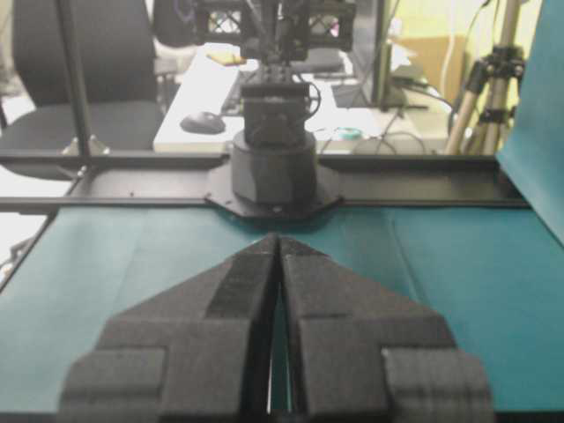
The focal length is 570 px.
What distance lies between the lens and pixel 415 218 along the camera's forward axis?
0.777 meters

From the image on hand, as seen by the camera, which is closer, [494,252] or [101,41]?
[494,252]

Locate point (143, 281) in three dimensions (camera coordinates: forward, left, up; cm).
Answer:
(63.9, 15.1, -6.9)

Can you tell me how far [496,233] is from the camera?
74.4 centimetres

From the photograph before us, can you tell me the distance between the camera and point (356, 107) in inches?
57.57

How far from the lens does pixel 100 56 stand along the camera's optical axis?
1706 millimetres

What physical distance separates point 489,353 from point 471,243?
0.204 meters

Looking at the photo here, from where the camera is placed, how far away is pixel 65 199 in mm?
798

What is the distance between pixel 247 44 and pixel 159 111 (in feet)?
3.650

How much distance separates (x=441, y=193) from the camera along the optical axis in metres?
0.848

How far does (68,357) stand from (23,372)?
0.040 metres

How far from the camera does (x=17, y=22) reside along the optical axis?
5.388 feet

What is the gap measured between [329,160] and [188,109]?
0.605m

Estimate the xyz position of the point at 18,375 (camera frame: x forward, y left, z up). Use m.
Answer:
(0.513, 0.233, -0.140)

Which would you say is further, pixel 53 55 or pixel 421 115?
pixel 53 55

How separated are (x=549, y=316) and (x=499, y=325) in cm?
5.9

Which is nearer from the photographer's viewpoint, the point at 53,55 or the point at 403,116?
the point at 403,116

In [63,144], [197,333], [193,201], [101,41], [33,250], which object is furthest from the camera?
[101,41]

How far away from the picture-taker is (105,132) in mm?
1528

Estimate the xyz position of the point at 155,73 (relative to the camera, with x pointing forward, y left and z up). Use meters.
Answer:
(1.790, 0.384, 0.457)

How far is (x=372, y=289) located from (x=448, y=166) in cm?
86.4

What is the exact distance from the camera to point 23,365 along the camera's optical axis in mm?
525

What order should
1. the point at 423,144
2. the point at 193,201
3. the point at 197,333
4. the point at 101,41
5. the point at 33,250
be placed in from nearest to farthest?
the point at 197,333, the point at 33,250, the point at 193,201, the point at 423,144, the point at 101,41
